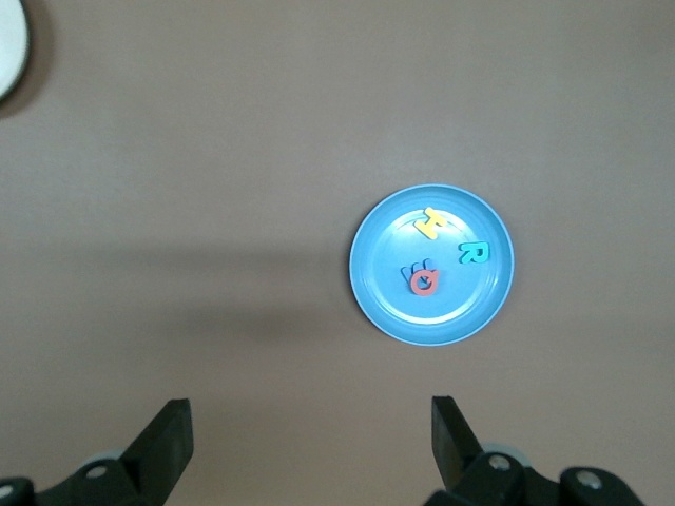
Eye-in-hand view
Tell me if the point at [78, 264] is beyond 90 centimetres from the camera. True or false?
False

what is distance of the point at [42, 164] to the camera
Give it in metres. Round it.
0.51

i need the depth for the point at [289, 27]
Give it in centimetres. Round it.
49

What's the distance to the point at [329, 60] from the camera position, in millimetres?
494

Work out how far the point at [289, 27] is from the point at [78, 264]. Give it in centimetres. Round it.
40

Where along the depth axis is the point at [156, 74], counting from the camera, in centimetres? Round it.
50

